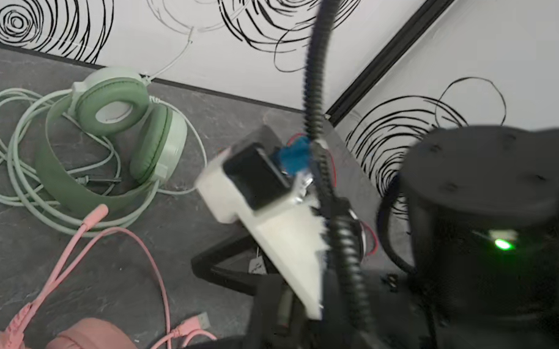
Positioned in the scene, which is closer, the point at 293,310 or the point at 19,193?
the point at 293,310

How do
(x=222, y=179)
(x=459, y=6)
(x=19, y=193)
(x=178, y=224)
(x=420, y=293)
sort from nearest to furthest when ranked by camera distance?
(x=222, y=179), (x=420, y=293), (x=19, y=193), (x=178, y=224), (x=459, y=6)

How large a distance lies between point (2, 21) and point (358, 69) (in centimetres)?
77.2

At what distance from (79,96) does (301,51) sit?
0.534 m

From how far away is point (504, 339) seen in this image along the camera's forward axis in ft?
0.736

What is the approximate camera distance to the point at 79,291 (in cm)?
39.4

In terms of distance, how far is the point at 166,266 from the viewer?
1.595ft

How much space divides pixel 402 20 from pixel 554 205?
85.6cm

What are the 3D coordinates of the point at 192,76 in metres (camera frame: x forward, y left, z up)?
(0.789, 0.172, 0.182)

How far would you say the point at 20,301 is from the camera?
1.146 ft

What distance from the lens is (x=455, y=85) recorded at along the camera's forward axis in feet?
3.042

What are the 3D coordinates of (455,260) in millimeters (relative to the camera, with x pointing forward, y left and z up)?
(196, -65, -30)

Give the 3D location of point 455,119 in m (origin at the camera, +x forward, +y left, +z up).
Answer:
(0.925, -0.322, 0.108)

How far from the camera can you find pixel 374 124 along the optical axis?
1038 millimetres

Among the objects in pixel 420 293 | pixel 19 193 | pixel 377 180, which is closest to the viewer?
pixel 420 293

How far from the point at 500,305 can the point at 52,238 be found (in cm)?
38.2

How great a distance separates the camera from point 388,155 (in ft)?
3.320

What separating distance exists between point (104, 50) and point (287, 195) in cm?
56.0

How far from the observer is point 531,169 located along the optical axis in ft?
0.623

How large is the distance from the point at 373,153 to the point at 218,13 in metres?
0.495

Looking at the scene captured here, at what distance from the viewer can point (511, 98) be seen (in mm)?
866

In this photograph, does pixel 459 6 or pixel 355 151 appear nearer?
pixel 459 6

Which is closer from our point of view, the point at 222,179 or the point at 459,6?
the point at 222,179
